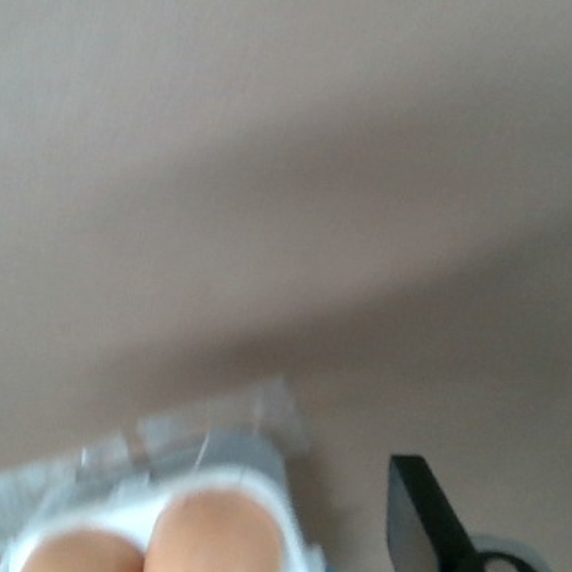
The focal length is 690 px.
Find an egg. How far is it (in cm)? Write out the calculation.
Pixel: (211, 571)
Endpoints: (146, 566), (280, 566)
Size in the image = 280 - 146 = 134 px
Actual size ≈ 4.0 cm
Distance from the camera = focal length * actual size / size in the image = 690 * 4.0 / 134 = 20.6 cm
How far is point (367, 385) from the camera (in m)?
0.23
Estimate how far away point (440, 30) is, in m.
0.21
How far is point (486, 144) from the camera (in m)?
0.22
